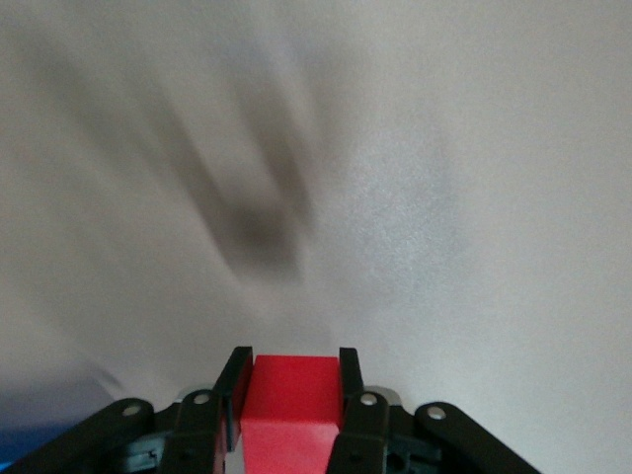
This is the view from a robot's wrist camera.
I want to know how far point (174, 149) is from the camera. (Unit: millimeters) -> 158 mm
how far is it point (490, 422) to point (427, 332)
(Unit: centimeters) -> 9.4 cm
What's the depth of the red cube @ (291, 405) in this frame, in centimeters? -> 12.3 cm
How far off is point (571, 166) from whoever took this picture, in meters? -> 0.160 m
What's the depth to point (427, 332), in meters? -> 0.213 m
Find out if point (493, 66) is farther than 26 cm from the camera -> no
